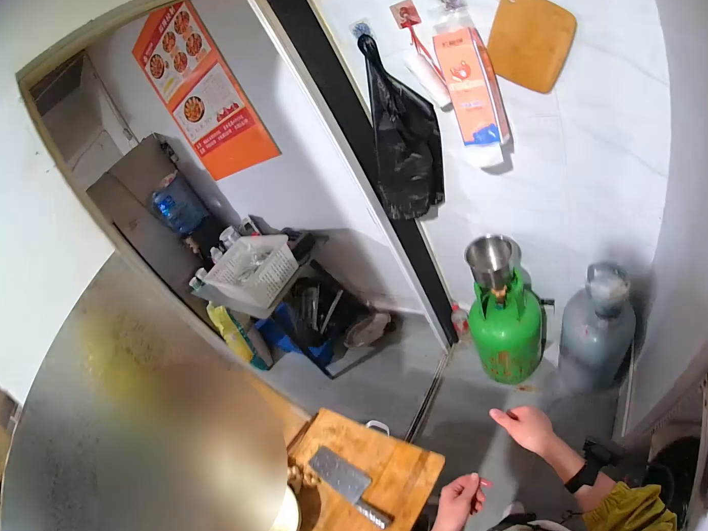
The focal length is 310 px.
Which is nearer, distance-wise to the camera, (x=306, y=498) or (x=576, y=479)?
(x=576, y=479)

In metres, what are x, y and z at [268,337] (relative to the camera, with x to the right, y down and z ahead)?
(-0.665, 0.546, 2.295)

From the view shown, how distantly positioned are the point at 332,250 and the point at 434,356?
0.835m

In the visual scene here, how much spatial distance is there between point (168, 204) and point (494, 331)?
7.220 feet

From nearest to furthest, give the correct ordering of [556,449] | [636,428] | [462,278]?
[556,449]
[636,428]
[462,278]

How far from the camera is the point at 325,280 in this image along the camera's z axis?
6.692 feet

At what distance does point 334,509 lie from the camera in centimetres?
61.2

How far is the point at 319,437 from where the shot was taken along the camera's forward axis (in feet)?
2.631

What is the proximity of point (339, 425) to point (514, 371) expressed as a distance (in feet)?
2.696

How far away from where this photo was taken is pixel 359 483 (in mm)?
645

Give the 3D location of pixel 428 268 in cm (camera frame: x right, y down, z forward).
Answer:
(34.1, 1.1, 142.0)

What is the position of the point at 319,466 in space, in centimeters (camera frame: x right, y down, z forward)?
(-10.7, 54.7, 72.8)

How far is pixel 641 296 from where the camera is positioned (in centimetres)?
77.1

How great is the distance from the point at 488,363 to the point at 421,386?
474 mm

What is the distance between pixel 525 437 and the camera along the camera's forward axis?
359mm

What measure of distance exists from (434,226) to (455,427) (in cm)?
97.3

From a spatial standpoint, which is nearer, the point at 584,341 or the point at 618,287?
the point at 618,287

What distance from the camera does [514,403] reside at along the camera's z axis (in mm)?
1223

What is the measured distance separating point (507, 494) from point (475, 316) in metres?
0.808

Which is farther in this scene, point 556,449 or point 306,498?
point 306,498

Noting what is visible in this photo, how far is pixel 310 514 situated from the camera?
24.57 inches

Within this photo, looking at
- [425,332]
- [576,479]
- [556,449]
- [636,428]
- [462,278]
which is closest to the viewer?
[576,479]

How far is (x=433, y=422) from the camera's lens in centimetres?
140.8
